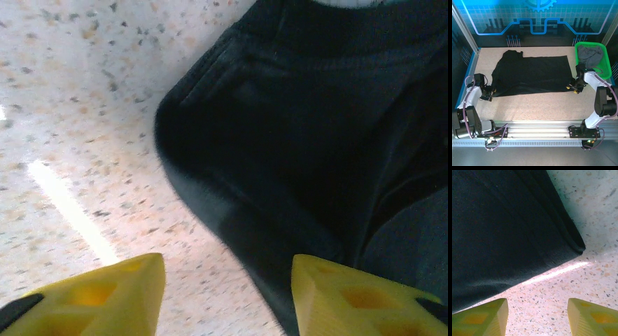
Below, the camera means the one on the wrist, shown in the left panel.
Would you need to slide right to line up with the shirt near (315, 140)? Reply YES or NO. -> YES
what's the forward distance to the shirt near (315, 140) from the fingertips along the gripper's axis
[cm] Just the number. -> 6.4
